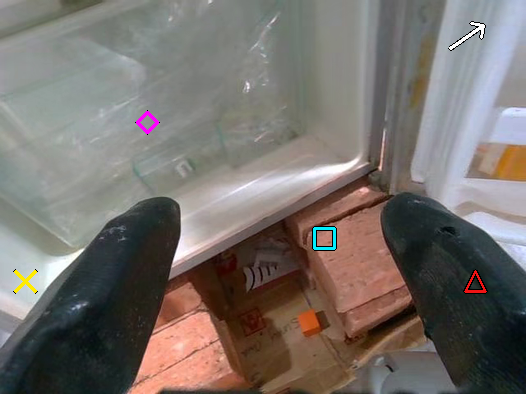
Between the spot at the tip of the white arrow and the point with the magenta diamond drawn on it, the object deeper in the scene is the point with the magenta diamond drawn on it.
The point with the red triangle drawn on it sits 0.06 metres from the camera.
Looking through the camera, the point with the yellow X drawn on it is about 0.35 metres away.
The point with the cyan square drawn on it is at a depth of 0.40 metres.
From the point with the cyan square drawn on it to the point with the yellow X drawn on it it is 0.33 metres.
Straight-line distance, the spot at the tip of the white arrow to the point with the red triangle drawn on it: 0.18 metres.
